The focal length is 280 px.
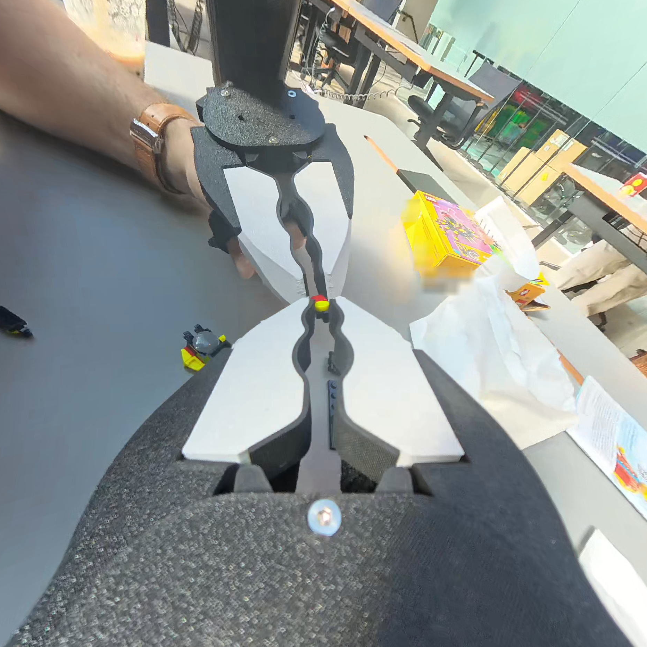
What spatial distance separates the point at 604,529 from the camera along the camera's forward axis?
224 millimetres

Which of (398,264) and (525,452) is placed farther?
(398,264)

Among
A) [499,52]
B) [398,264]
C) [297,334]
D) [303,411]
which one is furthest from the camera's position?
[499,52]

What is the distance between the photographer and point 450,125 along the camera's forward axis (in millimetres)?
2431

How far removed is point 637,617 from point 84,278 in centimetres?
43.0

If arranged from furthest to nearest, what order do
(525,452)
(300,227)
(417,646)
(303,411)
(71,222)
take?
(525,452) > (71,222) > (300,227) > (303,411) > (417,646)

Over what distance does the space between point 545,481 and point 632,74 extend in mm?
4164

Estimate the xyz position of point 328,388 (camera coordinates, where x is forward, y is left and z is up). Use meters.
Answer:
(0.208, -0.004, -0.048)

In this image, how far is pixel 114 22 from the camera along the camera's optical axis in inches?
11.46

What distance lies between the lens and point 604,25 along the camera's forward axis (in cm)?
258.4

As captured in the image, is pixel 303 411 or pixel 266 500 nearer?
pixel 266 500

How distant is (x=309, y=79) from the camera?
3.293 metres

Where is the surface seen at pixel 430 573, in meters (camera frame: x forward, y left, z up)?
(0.043, -0.017, -0.039)

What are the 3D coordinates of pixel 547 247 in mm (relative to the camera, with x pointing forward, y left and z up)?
(2925, -2352, 804)

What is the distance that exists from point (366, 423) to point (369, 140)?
0.655m

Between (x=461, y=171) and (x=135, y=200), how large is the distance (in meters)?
4.109

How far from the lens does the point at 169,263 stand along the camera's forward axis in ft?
0.727

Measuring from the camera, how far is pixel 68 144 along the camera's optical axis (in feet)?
0.840

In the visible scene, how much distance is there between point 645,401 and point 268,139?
539 millimetres

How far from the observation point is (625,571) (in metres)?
0.196

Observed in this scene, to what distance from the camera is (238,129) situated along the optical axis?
6.28 inches

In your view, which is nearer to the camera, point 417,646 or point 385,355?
point 417,646

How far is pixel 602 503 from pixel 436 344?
19.6 cm
